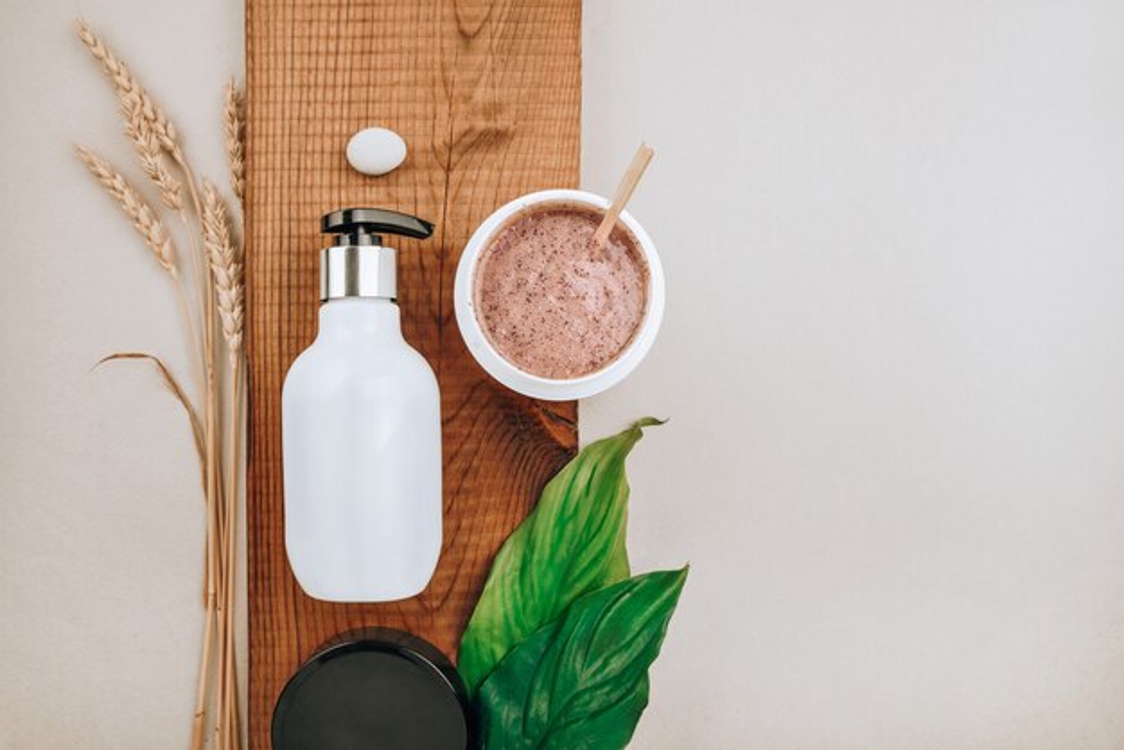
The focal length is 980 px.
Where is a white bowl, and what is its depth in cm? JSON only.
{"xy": [519, 374], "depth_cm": 44.0}
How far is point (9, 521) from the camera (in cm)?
51.7
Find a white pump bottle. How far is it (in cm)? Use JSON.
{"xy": [361, 431], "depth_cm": 43.3}
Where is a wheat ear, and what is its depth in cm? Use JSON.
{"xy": [223, 266], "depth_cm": 48.8}
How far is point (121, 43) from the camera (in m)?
0.513
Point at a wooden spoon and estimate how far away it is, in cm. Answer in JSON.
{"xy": [623, 194], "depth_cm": 42.0}
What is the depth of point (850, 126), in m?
0.538
